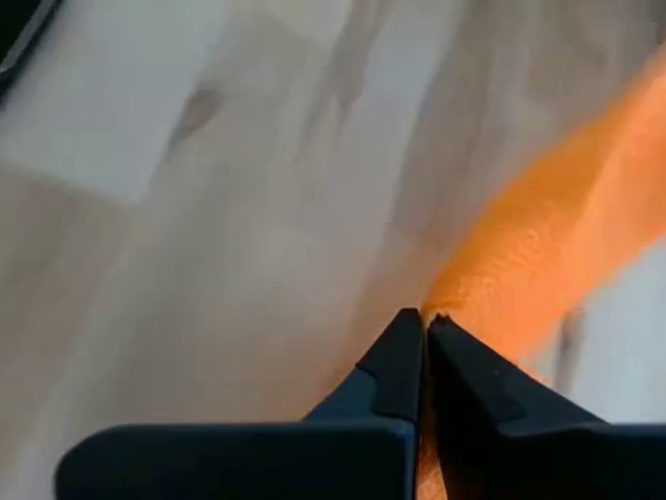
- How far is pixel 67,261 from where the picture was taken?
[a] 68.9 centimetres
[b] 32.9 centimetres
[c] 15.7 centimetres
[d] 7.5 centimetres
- c
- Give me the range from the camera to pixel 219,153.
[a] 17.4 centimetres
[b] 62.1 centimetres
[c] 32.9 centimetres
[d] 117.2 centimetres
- a
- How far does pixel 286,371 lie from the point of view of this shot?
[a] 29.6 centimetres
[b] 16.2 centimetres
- b
